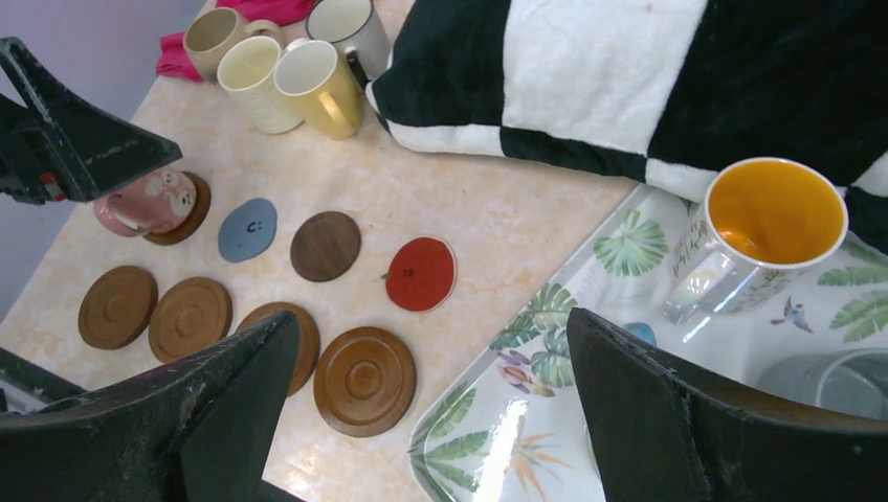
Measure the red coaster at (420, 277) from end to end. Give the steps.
True size ≈ 8.5 cm
Endpoints: (404, 309), (440, 240)
Apparent size = sqrt((440 - 404)^2 + (309 - 240)^2) = 78 px
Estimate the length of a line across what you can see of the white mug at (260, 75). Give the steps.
True size ≈ 11.8 cm
Endpoints: (259, 128), (262, 35)
Apparent size = sqrt((262 - 259)^2 + (128 - 35)^2) = 93 px
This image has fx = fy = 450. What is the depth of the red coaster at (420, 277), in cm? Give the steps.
Distance = focal length * true size / apparent size = 450 * 8.5 / 78 = 49.0 cm
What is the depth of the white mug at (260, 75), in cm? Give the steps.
Distance = focal length * true size / apparent size = 450 * 11.8 / 93 = 57.1 cm
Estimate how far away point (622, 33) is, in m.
0.350
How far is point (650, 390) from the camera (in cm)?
9.1
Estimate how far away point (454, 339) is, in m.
0.462
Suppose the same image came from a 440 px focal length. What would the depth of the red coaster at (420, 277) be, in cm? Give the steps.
Distance = focal length * true size / apparent size = 440 * 8.5 / 78 = 47.9 cm
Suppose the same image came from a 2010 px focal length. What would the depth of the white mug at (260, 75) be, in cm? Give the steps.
Distance = focal length * true size / apparent size = 2010 * 11.8 / 93 = 255.0 cm
